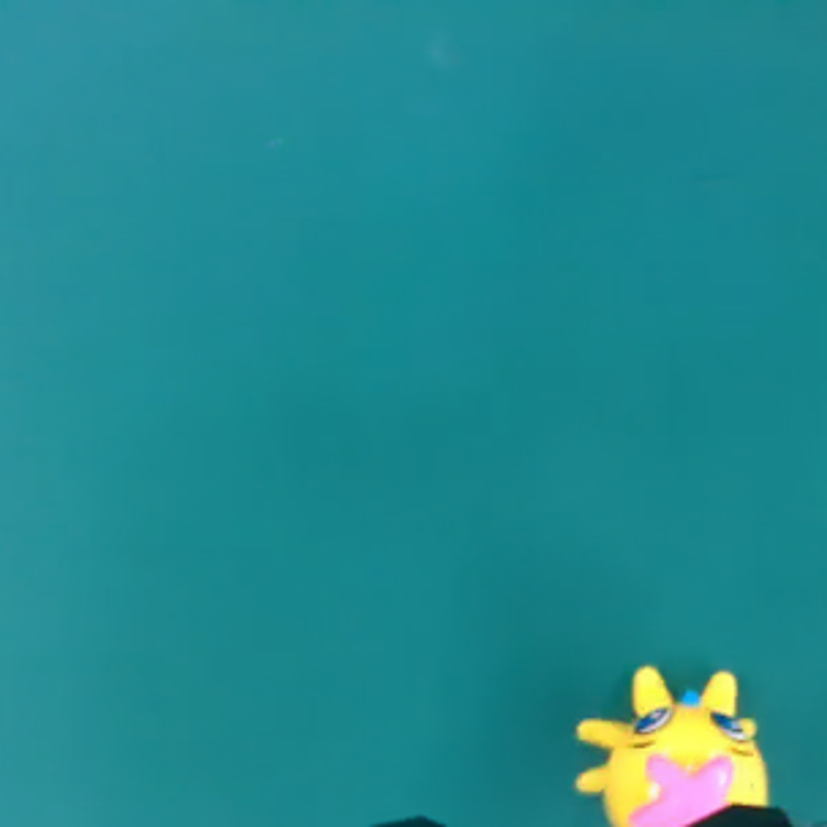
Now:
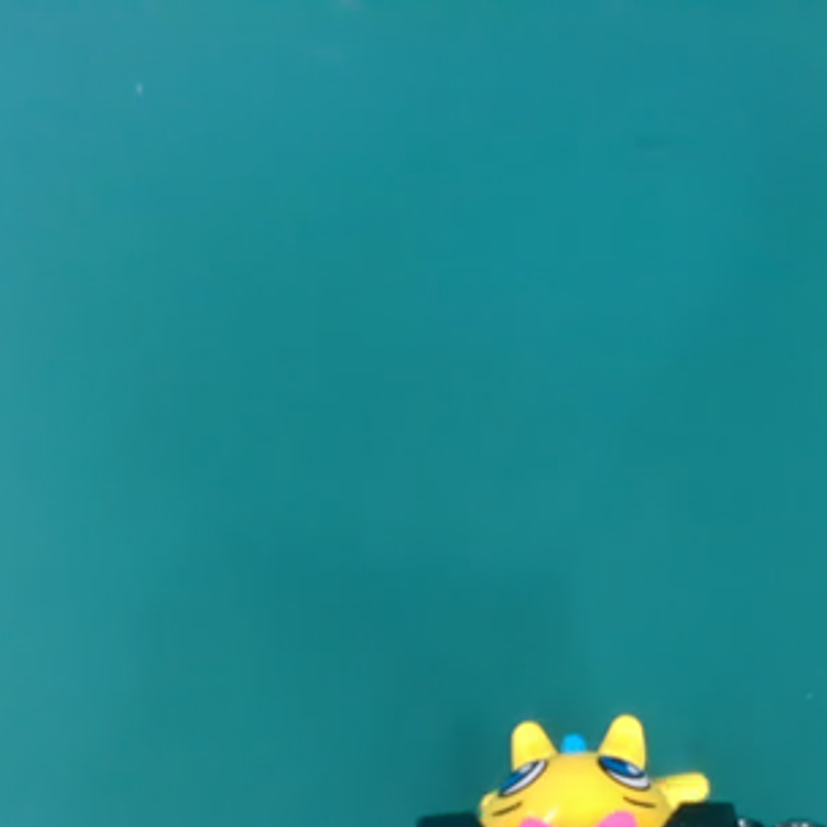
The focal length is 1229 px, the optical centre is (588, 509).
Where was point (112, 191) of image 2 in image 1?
[291, 236]
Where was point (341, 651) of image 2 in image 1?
[510, 612]
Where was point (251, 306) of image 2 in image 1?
[417, 330]
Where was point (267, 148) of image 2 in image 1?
[421, 195]
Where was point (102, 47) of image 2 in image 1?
[271, 110]
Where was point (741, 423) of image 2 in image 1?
[825, 412]
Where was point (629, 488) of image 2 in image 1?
[737, 469]
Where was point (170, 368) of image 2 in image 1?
[351, 386]
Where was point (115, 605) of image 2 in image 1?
[321, 584]
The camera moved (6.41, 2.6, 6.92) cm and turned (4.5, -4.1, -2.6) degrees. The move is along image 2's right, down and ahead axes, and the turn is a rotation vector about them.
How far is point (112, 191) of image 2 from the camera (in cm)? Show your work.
In image 1: (291, 236)
Lens distortion: small
Corrected for the turn = (291, 236) rotated by (-4.5, 4.1, 2.6) degrees = (396, 328)
Disparity in x = 396 - 112 = 284 px
Pixels from centre = 396 - 588 = -192 px
Depth = (focal length * move right - pixels from centre * move ahead) / disparity = (1229 * 6.41 - (-192) * 6.92) / 284 = (7877.89 - (-1328.64)) / 284 = 9206.53 / 284 = 32.4 cm
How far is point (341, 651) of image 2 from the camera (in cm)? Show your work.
In image 1: (510, 612)
Lens distortion: small
Corrected for the turn = (510, 612) rotated by (-4.5, 4.1, 2.6) degrees = (591, 708)
Disparity in x = 591 - 341 = 250 px
Pixels from centre = 591 - 588 = 3 px
Depth = (focal length * move right - pixels from centre * move ahead) / disparity = (1229 * 6.41 - 3 * 6.92) / 250 = (7877.89 - 20.76) / 250 = 7857.13 / 250 = 31.4 cm
